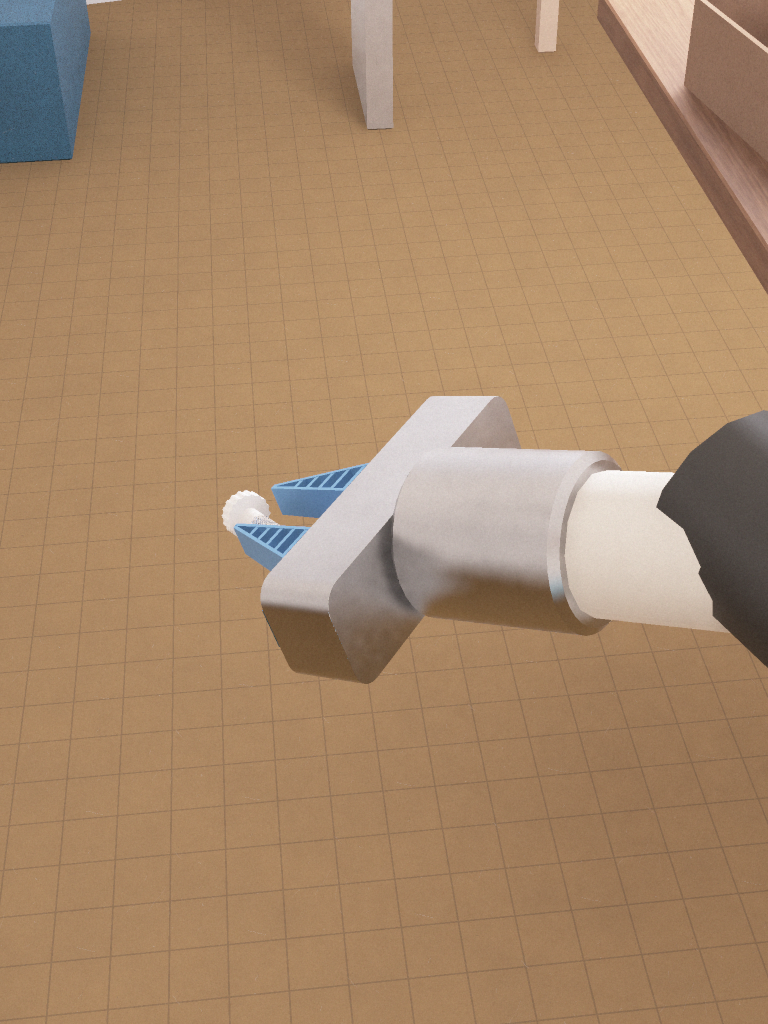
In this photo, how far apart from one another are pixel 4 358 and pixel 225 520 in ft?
5.280

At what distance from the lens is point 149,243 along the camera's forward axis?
234.5cm

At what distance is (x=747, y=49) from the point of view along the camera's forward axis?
3.502 ft

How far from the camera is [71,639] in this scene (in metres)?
1.621

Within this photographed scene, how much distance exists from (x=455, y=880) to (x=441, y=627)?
1.153ft

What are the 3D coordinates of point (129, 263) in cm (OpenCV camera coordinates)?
(-42.0, -41.0, 229.4)

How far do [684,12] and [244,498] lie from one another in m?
0.942

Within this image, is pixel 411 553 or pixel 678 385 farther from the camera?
pixel 678 385

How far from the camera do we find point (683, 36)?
4.150ft

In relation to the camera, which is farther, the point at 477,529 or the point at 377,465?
the point at 377,465

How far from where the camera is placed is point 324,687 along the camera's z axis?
1558 mm

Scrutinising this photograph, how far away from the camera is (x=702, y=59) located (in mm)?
1141

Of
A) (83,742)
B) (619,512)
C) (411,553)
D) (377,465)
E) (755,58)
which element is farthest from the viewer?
(83,742)

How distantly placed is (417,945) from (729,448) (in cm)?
97.9

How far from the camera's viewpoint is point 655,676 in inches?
61.63

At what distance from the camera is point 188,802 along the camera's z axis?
143.6 cm

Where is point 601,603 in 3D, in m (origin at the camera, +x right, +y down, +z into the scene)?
(0.071, 0.030, 0.455)
